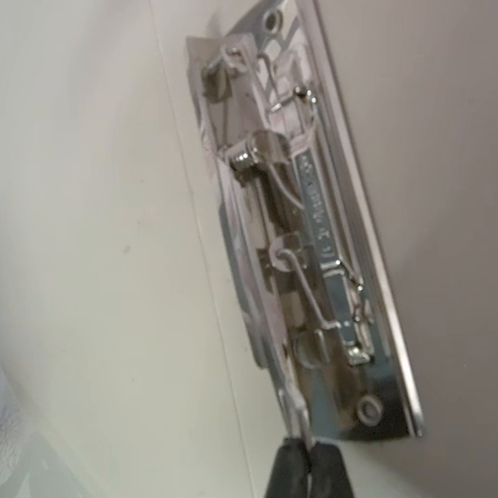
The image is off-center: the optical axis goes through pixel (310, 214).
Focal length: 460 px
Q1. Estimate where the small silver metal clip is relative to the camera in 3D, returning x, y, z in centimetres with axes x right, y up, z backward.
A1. (0.2, -2.0, -10.3)

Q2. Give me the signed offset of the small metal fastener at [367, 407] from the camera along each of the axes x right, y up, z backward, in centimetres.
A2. (1.2, -3.9, -9.7)

